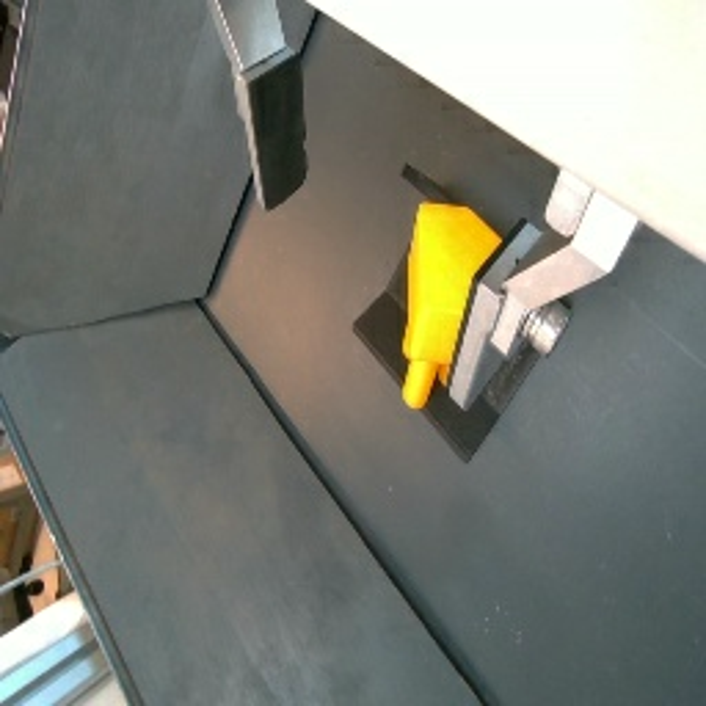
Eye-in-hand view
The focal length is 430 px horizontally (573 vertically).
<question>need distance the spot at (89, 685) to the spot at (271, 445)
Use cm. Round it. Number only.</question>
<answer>23</answer>
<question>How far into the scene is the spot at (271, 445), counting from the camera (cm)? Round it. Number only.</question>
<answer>42</answer>
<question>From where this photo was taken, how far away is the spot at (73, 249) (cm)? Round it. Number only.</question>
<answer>43</answer>
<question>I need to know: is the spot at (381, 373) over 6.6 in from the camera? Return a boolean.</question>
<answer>True</answer>
